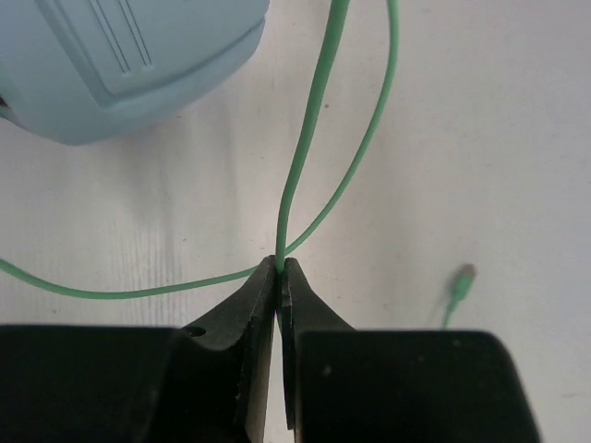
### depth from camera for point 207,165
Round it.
Around 28 centimeters.

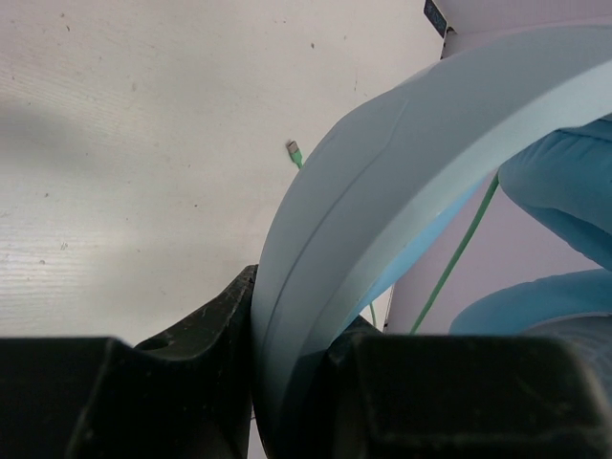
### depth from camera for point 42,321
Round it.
Around 32 centimeters.

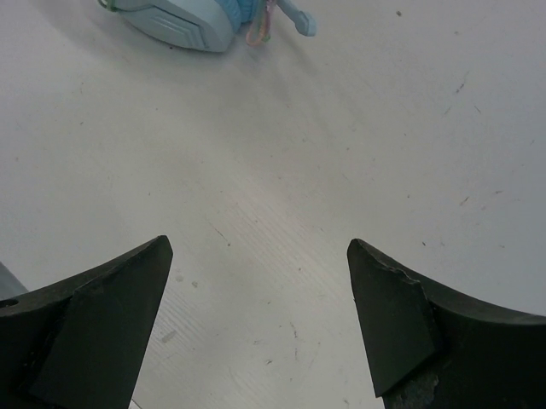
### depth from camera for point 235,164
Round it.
Around 33 centimeters.

